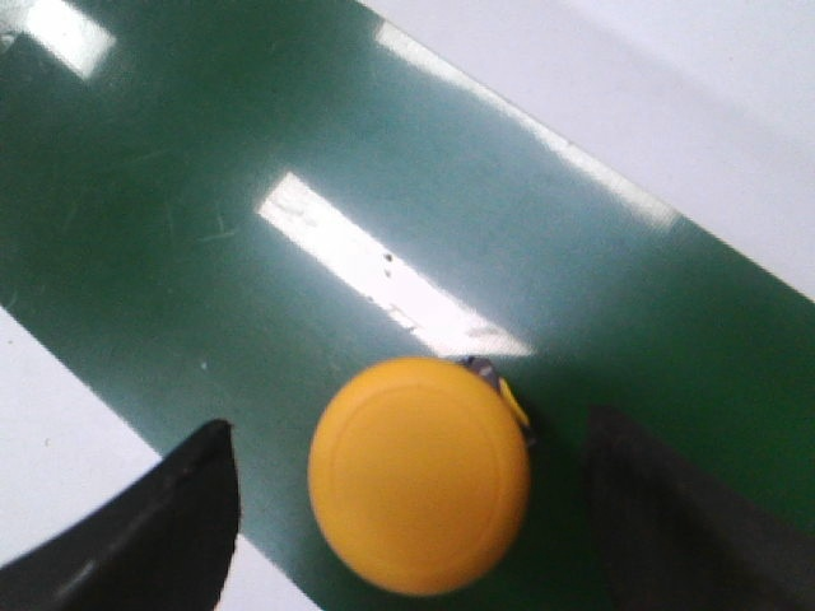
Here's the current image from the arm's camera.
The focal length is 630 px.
Robot, how far are your fingertips from the yellow button at (420, 458)?
Distance is 1.1 centimeters.
